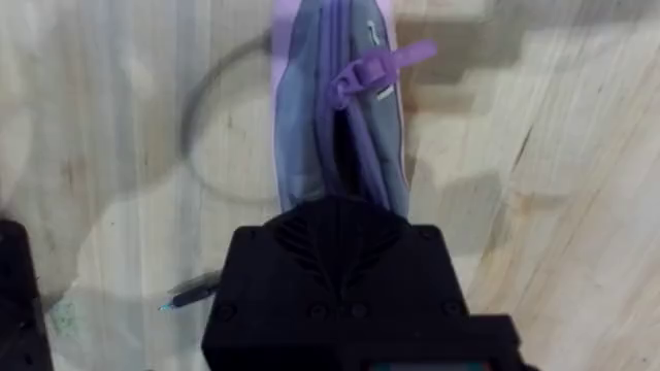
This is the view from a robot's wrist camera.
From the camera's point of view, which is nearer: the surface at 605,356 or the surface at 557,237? The surface at 557,237.
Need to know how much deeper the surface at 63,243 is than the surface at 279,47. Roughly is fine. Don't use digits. Eight centimetres.
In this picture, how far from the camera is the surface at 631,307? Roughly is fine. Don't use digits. Thirty-two centimetres.
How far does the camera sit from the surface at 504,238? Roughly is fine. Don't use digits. Thirty centimetres.
